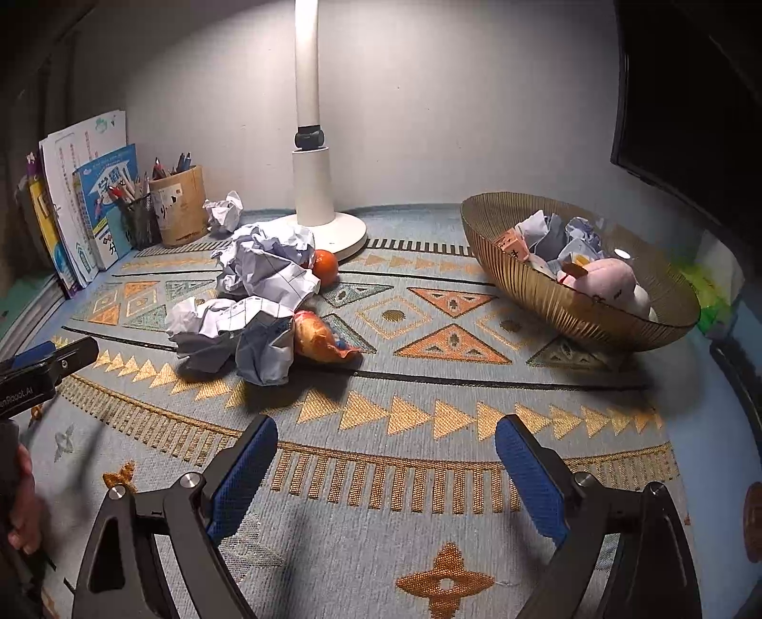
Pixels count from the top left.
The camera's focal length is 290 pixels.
Moving the orange snack packet over to the ribbed gold bowl at (548,305) requires a horizontal shift in the frame to the right.
If the robot picked up the orange snack packet, it would carry it to the pink plush by moving it to the right in the frame.
